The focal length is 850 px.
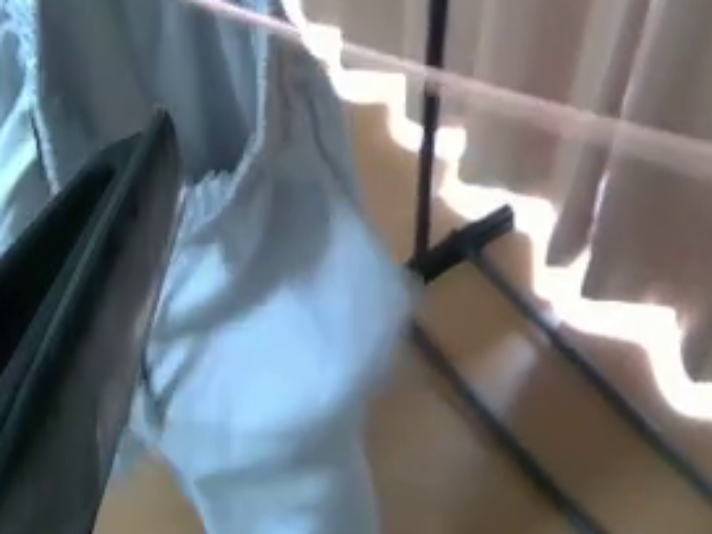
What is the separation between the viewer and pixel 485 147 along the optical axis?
4.439ft

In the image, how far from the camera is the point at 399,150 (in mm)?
1535

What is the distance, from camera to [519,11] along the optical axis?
1.09m

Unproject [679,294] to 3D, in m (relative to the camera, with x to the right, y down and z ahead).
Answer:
(0.464, 0.041, 1.182)

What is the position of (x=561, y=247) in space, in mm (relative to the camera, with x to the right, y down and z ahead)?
(320, -29, 1292)

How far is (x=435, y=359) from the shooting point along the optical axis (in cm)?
126.2

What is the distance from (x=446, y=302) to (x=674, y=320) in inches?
13.44

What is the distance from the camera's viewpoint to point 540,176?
4.359 feet

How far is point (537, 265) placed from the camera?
52.81 inches

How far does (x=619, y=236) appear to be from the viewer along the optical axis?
116.8 centimetres

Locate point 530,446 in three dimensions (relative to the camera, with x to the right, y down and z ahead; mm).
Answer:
(243, 247, 1174)

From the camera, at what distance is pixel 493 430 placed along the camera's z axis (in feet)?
3.90

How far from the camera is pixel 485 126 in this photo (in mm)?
1315
